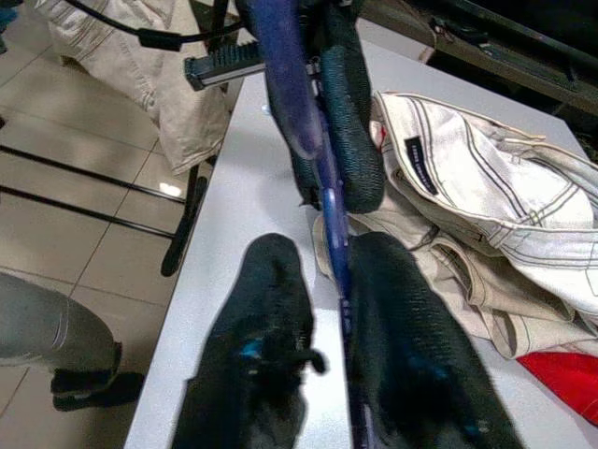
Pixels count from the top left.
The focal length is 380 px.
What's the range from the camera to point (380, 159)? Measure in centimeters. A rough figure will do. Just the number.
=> 13
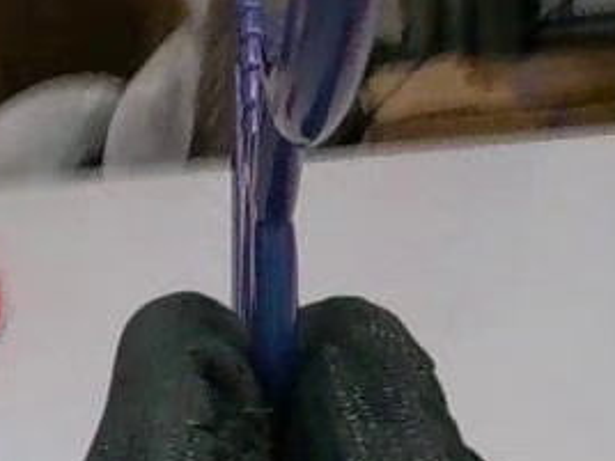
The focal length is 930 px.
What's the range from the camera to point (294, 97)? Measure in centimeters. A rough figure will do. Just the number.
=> 7
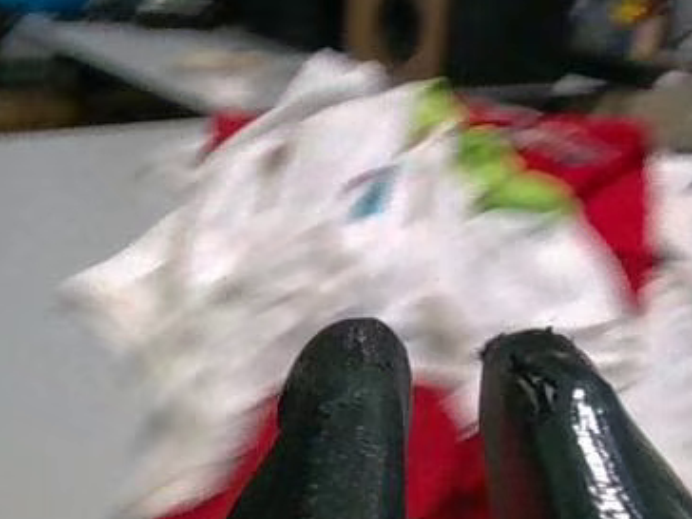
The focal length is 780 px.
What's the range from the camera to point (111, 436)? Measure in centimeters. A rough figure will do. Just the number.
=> 34
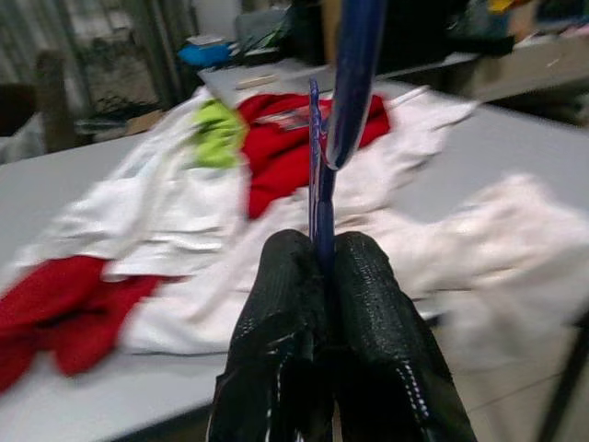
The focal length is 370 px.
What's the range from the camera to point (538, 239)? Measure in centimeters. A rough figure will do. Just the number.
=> 29
